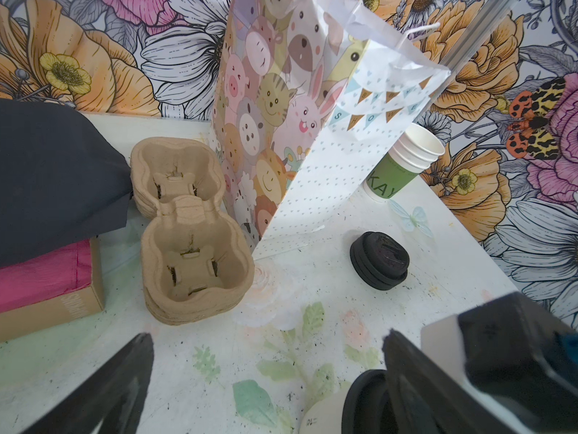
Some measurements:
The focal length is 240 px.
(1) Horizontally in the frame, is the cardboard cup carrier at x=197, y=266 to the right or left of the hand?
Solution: left
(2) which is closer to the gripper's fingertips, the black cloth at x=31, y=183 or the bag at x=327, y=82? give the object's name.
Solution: bag
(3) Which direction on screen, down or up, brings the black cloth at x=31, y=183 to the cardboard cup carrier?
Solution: down
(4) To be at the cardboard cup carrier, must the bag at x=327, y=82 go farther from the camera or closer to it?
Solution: farther
